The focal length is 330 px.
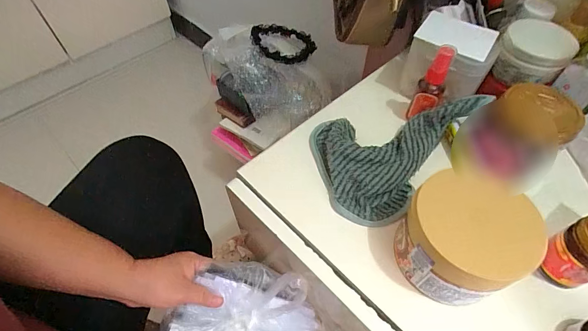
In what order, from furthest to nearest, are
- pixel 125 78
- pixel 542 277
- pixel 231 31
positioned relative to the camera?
pixel 125 78
pixel 231 31
pixel 542 277

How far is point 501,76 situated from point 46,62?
1.137 m

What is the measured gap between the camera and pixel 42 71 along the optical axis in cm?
96.5

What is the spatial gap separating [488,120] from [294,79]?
36.3 cm

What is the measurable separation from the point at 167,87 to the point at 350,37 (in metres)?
0.880

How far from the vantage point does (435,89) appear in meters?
0.363

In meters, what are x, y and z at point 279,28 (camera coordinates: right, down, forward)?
(-0.028, -0.266, 0.641)

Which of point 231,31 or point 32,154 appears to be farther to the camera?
point 32,154

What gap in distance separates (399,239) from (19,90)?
1.133m

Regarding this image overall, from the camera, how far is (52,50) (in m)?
0.952

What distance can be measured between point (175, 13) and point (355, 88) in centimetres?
95.3

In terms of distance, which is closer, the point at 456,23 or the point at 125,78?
the point at 456,23

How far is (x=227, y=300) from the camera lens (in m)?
0.386

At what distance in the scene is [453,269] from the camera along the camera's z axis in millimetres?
241

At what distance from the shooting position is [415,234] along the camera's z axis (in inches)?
10.34

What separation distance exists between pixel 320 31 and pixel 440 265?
72.2 centimetres

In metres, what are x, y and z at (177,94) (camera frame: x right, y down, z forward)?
(-0.405, -0.248, 1.142)

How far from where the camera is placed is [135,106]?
113.3cm

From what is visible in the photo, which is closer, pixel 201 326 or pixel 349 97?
pixel 201 326

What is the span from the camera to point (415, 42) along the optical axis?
381mm

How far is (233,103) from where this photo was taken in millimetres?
737

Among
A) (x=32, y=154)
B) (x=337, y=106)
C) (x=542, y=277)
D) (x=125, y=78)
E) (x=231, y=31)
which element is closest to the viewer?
(x=542, y=277)

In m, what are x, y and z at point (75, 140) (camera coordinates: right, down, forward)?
(-0.687, -0.079, 1.032)
